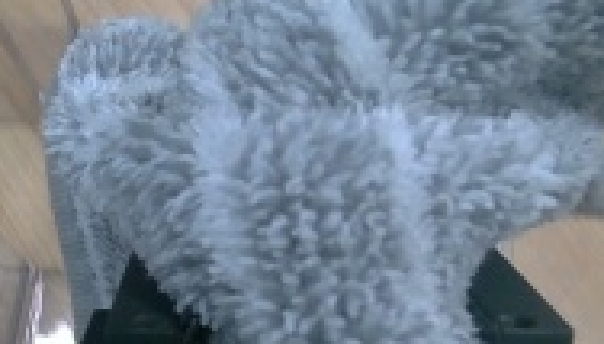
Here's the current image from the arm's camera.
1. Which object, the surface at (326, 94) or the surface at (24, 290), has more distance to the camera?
surface at (24, 290)
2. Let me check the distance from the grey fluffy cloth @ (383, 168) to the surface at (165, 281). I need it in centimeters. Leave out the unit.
2.7
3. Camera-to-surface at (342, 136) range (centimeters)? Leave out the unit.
7.7
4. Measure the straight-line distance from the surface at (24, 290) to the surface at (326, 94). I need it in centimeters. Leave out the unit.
18.5
